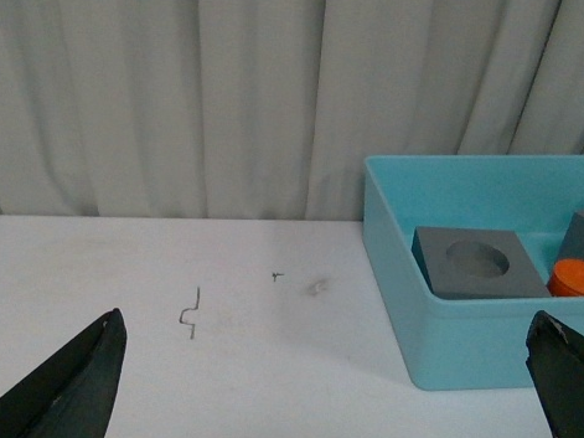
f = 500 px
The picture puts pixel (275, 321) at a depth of 45.8 cm.
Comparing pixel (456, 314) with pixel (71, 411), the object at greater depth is pixel (456, 314).
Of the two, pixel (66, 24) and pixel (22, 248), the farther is pixel (22, 248).
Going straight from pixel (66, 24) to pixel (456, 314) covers 41.8 cm.
